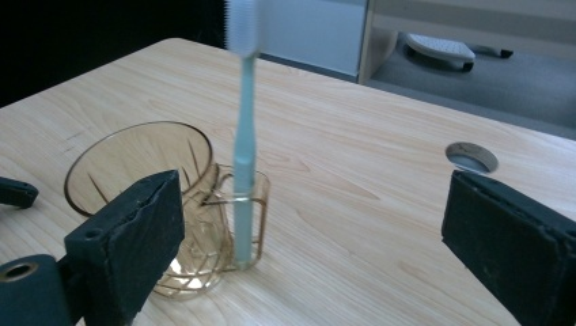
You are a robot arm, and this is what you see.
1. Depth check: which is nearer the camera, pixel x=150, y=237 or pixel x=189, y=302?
Pixel x=150, y=237.
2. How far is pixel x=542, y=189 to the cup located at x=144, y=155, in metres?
0.340 m.
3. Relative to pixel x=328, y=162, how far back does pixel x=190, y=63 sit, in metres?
0.187 m.
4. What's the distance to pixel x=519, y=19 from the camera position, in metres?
1.123 m.
